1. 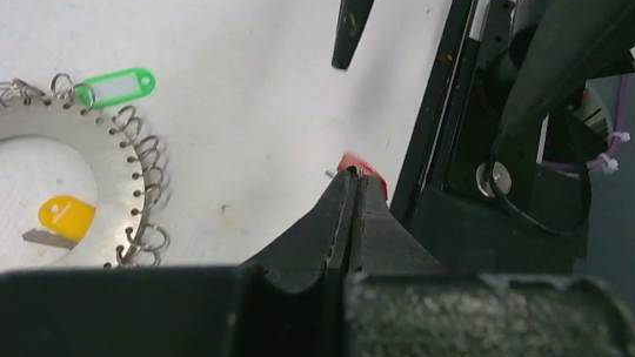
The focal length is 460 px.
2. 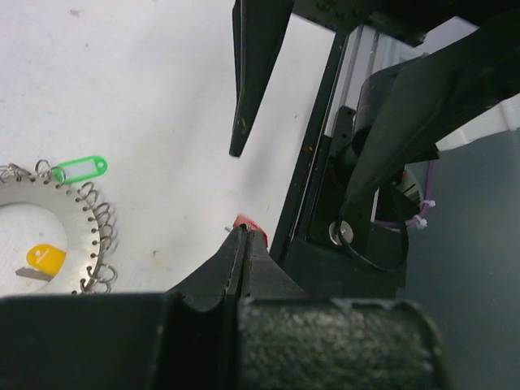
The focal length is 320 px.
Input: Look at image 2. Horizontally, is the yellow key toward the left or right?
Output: left
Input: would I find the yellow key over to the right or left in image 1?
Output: left
